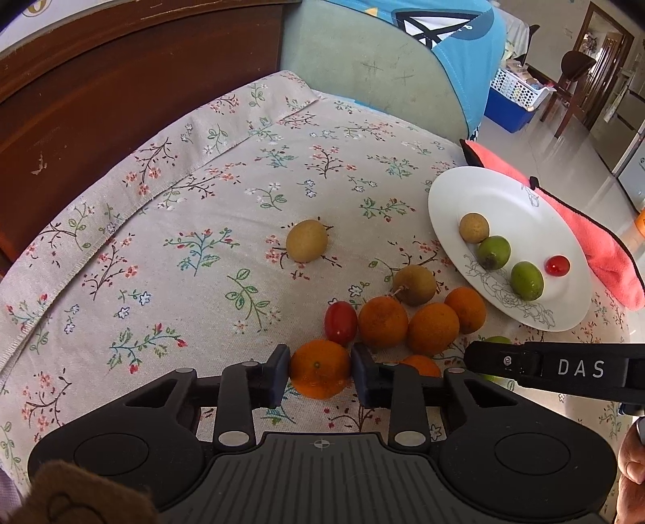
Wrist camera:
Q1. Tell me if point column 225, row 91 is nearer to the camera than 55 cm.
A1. yes

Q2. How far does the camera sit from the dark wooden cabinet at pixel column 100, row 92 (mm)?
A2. about 154 mm

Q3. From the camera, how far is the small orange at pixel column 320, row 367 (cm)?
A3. about 13.3 cm

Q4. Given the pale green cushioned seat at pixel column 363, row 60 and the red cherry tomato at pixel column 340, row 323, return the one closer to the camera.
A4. the red cherry tomato

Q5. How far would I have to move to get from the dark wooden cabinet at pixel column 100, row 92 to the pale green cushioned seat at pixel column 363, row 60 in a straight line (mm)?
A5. about 344 mm

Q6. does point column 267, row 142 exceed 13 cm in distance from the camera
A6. yes

